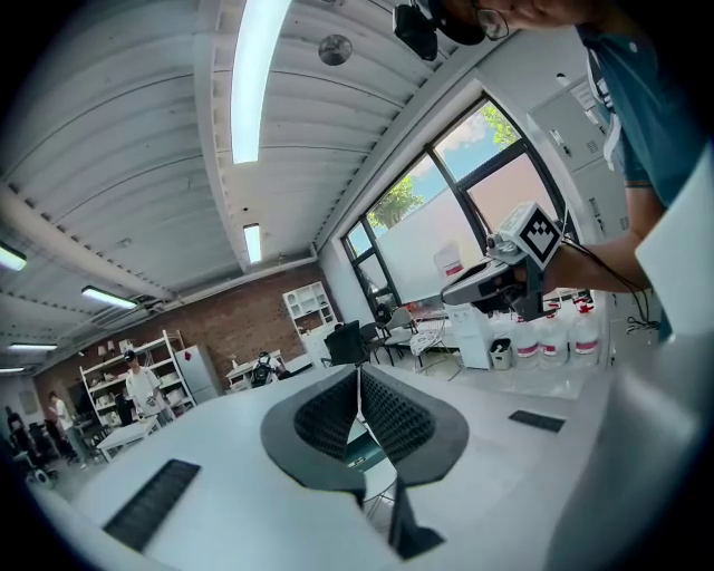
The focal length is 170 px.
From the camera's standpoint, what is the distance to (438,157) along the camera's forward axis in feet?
8.584

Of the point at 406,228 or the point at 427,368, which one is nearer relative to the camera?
the point at 427,368

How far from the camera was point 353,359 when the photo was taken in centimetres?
304.0

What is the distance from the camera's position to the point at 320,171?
3.034m

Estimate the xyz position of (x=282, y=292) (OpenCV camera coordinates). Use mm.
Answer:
(-3065, 369, 6299)

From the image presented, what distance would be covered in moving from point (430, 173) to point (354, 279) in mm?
4094

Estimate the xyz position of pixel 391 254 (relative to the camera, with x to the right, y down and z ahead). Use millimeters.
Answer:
(853, -805, 4658)

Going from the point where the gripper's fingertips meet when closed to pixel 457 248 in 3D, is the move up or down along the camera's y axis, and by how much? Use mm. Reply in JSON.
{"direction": "up", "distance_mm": 610}

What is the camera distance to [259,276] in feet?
18.522

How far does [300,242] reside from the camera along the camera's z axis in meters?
6.137

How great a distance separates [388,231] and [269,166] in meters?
3.177

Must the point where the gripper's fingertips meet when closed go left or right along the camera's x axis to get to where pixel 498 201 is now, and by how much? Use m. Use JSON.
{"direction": "right", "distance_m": 2.310}

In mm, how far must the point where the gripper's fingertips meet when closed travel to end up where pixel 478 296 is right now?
327

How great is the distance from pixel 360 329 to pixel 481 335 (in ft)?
9.940

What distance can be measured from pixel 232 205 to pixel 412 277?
14.579 ft

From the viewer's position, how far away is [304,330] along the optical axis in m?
6.210

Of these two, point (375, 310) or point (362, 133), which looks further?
point (375, 310)

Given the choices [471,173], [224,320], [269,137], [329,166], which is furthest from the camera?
[224,320]

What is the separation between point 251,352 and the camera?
17.204 ft

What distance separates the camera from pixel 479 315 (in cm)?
224.4

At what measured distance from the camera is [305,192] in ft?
11.419

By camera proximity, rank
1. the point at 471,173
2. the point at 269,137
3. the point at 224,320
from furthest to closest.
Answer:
the point at 224,320, the point at 471,173, the point at 269,137

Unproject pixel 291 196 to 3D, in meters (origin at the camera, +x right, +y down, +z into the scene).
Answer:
(-1.555, -1.960, 3.418)

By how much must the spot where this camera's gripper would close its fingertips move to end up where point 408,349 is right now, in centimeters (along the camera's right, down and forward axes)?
(130.4, 175.5, 422.2)

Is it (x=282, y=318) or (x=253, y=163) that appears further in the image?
(x=282, y=318)

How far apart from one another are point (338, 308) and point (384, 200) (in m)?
4.710

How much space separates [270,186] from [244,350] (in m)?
5.474
